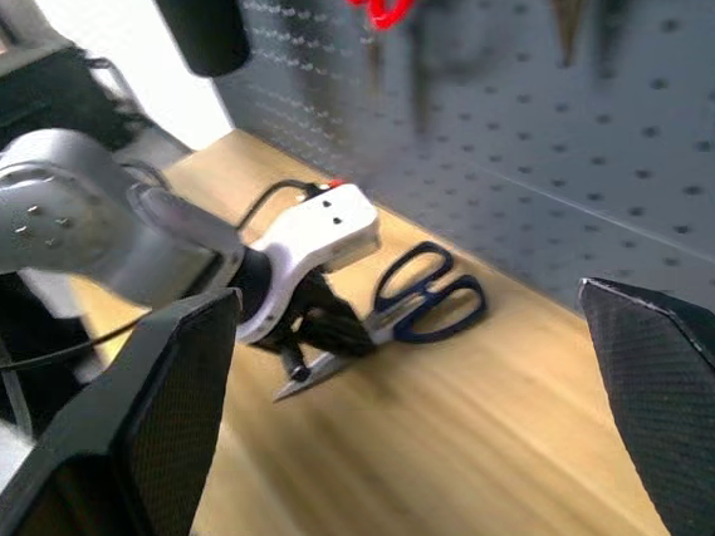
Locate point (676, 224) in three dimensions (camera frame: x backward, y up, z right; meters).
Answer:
(-0.247, 0.022, 0.162)

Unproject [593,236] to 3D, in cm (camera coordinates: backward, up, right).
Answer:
(-29.8, 1.9, 14.3)

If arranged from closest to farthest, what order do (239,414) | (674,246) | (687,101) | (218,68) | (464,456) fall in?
(687,101)
(674,246)
(464,456)
(239,414)
(218,68)

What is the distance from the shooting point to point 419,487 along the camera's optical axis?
0.294 m

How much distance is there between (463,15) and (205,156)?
1.665 ft

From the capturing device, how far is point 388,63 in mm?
348

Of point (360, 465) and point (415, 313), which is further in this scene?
point (415, 313)

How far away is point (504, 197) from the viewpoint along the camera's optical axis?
13.49 inches

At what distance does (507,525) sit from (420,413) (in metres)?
0.086

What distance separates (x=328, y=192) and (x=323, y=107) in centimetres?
16.8

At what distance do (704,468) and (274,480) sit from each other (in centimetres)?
29.5

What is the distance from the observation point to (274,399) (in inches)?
14.29

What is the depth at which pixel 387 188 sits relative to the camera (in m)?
0.470

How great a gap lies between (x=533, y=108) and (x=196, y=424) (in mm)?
258

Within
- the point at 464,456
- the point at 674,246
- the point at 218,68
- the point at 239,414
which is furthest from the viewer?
the point at 218,68

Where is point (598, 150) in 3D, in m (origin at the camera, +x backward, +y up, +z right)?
(-0.257, 0.062, 0.127)

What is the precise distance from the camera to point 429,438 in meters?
0.315

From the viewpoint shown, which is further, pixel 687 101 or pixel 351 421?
pixel 351 421

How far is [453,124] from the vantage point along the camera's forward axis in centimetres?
33.6

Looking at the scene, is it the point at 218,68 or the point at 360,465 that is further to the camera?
the point at 218,68

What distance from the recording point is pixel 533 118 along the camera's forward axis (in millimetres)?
278

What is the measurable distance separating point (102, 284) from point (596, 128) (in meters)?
0.272

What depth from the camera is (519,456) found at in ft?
0.958
